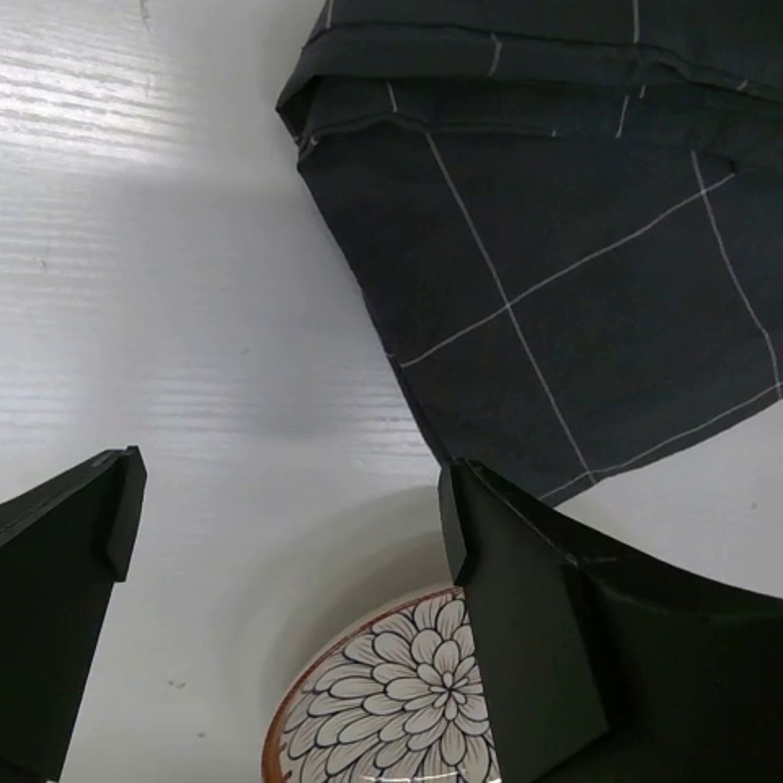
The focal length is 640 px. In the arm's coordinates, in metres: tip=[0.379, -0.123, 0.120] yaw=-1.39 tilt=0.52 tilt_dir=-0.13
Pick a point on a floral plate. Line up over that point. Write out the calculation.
Floral plate: pixel (390, 708)
Where the gripper would land: (251, 336)
Gap right in the picture ≈ 0.067 m
Gap up in the picture ≈ -0.208 m
Picture right, in the arm's axes = (cos(yaw), sin(yaw)) = (cos(-1.39), sin(-1.39)) = (0.180, -0.984)
Picture up, in the arm's axes = (-sin(yaw), cos(yaw)) = (0.984, 0.180)
Move = gap right × picture right + gap up × picture up = 0.067 × (0.180, -0.984) + (-0.208) × (0.984, 0.180) = (-0.193, -0.103) m
Goal = tip + move = (0.379, -0.123) + (-0.193, -0.103) = (0.186, -0.226) m
Length of the move = √((-0.193)² + (-0.103)²) = 0.219 m
Lined up already (within 0.02 m)? 0.219 ≥ 0.02, so no
